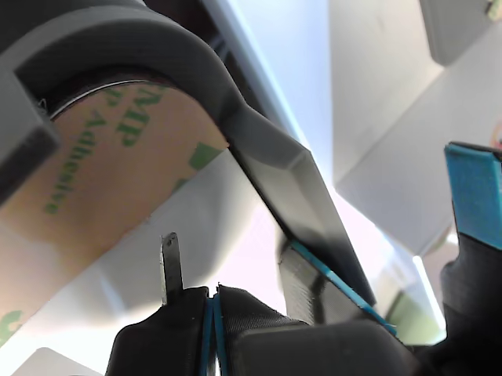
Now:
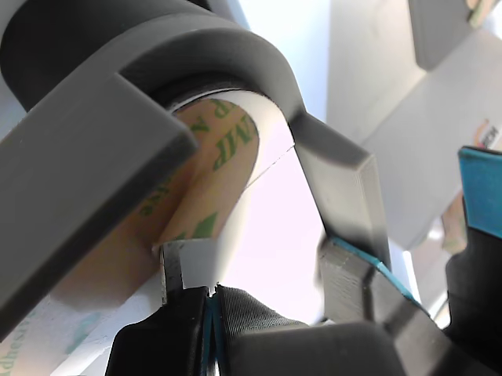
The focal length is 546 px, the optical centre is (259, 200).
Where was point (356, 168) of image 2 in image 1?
[287, 165]
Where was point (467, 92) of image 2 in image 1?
[485, 90]
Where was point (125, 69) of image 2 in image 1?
[20, 67]
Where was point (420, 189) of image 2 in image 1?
[433, 190]
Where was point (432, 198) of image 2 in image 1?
[445, 200]
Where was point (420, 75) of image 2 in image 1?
[436, 71]
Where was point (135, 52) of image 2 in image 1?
[32, 50]
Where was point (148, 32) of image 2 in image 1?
[50, 28]
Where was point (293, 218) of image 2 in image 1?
[239, 220]
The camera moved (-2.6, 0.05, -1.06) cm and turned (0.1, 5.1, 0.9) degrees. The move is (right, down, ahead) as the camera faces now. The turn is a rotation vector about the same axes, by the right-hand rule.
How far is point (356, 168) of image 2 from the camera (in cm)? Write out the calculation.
In image 1: (287, 165)
Lens distortion: small
With the camera's turn undone = (287, 165) rotated by (-0.1, -5.1, -0.9) degrees = (238, 166)
Shift in x = 238 − 356 = -118 px
Pixels from centre = 238 − 259 = -21 px
Depth = (focal length × move right − pixels from centre × move ahead) / shift = (546 × (-2.6) − (-21) × (-1.06)) / (-118) = (-1419.6 − 22.26) / (-118) = -1441.86 / (-118) = 12.2 cm
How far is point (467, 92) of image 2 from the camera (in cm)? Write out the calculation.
In image 1: (485, 90)
Lens distortion: too large to triangulate
Estimated depth ≈ 35.3 cm
